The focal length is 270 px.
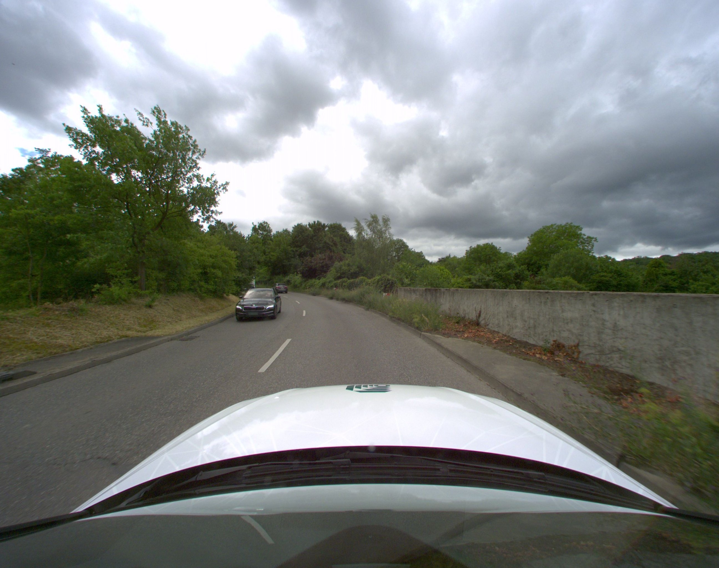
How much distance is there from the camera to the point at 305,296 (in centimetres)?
3306

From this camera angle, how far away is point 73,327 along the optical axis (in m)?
7.38

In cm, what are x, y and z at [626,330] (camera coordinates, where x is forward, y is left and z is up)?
(372, -363, -66)

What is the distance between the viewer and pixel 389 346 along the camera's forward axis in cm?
667

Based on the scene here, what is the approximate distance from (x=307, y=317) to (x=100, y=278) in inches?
413

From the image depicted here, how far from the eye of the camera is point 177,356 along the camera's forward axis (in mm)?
6305

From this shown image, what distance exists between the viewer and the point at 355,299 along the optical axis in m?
20.2

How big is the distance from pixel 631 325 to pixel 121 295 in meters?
13.9

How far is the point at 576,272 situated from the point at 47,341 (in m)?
54.7

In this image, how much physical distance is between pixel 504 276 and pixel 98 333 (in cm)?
4052

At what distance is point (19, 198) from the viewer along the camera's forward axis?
686cm

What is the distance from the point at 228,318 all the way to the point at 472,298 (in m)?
11.3

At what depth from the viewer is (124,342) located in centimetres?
736

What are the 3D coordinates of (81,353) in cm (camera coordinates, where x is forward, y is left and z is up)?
(624, 655, -162)

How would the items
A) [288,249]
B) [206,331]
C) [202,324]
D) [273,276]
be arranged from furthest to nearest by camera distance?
[273,276]
[288,249]
[202,324]
[206,331]

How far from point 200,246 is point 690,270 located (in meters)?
63.1

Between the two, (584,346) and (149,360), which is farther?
(149,360)

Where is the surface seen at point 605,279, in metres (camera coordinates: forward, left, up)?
(39.33, -35.18, 0.39)

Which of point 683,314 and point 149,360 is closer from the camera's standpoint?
point 683,314

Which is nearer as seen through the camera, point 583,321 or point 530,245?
point 583,321

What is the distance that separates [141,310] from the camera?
10.4 m

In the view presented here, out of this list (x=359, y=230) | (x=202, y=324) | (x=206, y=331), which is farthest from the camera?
(x=359, y=230)

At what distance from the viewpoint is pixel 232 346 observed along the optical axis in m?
7.08
